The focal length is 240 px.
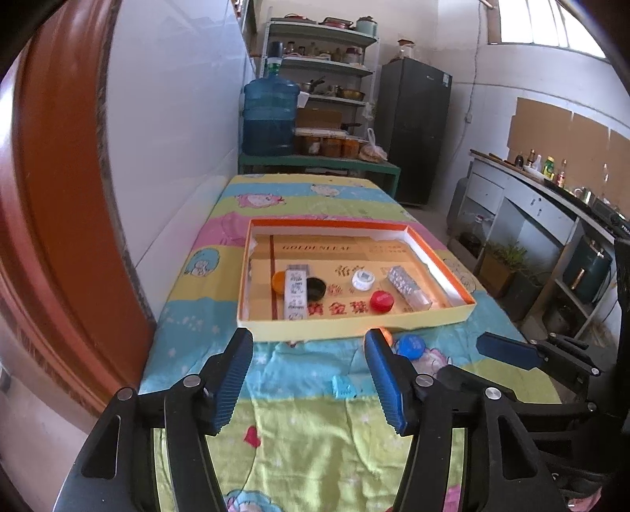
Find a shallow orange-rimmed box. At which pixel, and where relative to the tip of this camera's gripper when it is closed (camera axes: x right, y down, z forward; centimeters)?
(354,325), offset (4.6, 2.2, 11.4)

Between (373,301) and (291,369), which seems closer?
(291,369)

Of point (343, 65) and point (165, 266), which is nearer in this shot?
point (165, 266)

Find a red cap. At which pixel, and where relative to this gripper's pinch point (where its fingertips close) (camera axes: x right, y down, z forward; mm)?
(381, 301), offset (89, 4, 162)

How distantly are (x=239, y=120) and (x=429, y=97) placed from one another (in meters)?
1.791

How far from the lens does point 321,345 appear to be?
24.6cm

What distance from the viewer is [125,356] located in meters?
0.166

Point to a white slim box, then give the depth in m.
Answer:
(295,290), 0.279 m

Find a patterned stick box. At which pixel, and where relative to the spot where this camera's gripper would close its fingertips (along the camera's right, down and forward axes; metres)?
(408, 286), offset (0.132, -0.013, 0.177)

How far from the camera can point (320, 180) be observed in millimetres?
767

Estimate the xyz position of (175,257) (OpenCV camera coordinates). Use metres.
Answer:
(-0.190, -0.018, 0.305)

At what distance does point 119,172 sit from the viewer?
150 mm

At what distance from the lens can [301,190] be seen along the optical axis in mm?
657

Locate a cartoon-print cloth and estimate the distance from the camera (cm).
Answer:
(315, 441), 16.4 cm

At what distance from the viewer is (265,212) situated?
509mm

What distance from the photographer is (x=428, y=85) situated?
1.501 m

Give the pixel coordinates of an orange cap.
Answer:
(278, 281)

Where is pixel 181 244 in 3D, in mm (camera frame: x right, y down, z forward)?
(-195, -40, 331)

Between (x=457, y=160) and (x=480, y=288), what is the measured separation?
216.7 cm

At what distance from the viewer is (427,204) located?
91.19 inches

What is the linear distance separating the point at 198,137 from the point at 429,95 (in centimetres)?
218.7

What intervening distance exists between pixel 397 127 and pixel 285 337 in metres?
2.159

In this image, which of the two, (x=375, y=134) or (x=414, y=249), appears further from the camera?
(x=375, y=134)
